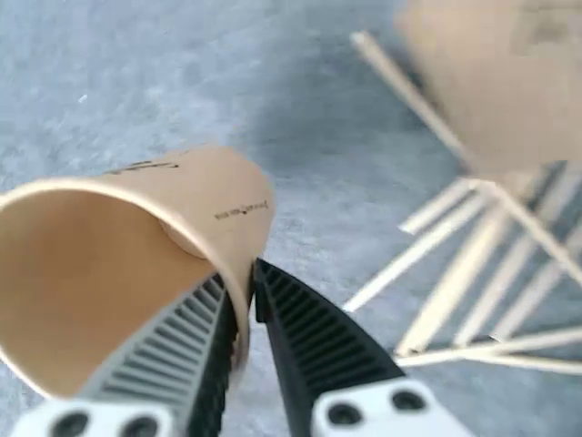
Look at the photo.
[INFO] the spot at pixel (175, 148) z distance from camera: 26.6 cm
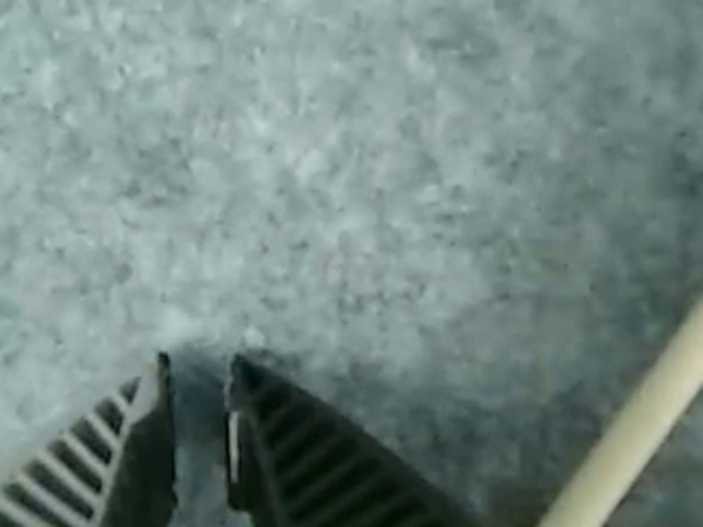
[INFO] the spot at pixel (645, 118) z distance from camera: 12.1 cm
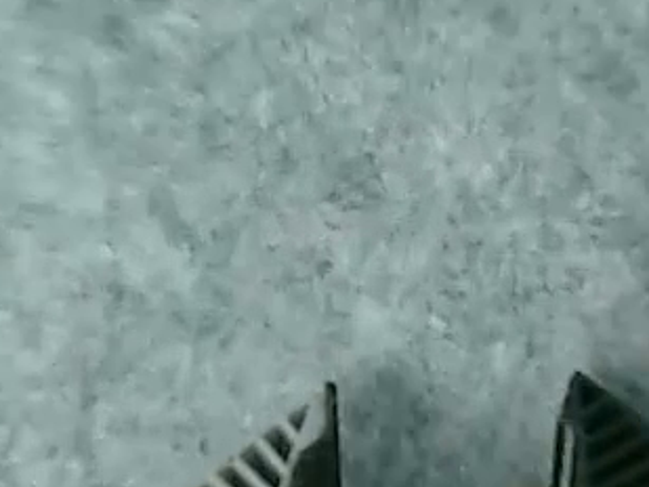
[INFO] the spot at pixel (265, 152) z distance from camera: 13.3 cm
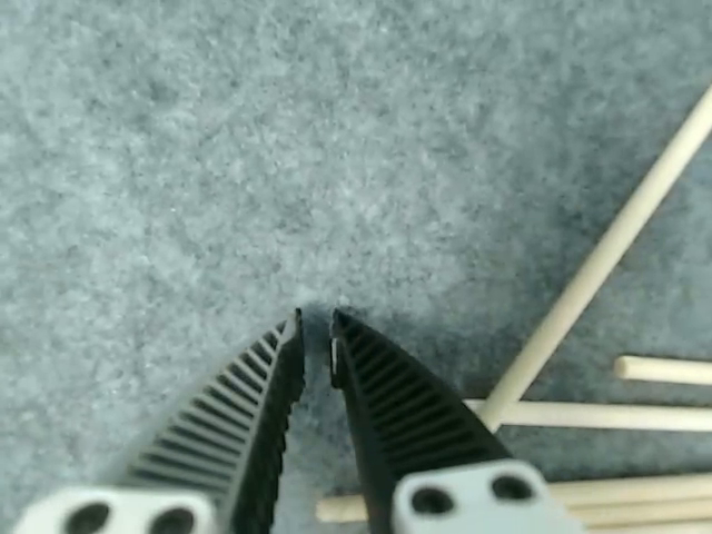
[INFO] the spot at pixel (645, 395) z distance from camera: 12.4 cm
